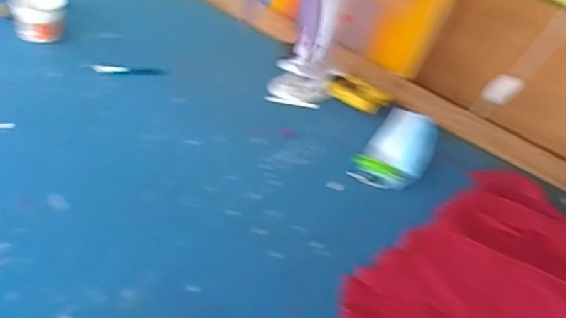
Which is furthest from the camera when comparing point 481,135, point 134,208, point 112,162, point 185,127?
point 481,135

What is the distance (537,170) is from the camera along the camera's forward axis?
1167mm

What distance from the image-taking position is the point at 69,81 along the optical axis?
103.8cm

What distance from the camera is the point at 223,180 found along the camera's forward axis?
90.5 centimetres

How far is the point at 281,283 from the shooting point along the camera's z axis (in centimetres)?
77.1

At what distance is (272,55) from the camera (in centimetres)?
120.5

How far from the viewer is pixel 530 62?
3.817ft

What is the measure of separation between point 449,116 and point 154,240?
0.718 m

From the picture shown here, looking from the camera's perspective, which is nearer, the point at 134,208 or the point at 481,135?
the point at 134,208

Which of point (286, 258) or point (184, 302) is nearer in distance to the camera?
point (184, 302)

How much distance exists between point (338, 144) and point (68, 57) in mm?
572

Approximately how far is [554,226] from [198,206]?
22.16 inches

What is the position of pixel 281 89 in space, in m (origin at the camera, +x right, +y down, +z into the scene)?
(-0.013, -0.137, 1.147)

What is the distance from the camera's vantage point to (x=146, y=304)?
677 mm

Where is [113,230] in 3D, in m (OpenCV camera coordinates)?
(-0.249, 0.104, 0.753)

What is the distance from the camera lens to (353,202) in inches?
37.15

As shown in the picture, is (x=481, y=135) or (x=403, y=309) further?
(x=481, y=135)

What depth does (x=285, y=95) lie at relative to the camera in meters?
1.136

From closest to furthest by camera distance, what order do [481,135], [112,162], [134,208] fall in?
[134,208] < [112,162] < [481,135]

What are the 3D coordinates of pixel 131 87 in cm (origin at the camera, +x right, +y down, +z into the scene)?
(-30.5, -14.5, 106.4)

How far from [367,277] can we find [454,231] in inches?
7.47

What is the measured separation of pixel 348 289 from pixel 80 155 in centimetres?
48.8

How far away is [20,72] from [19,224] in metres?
0.429
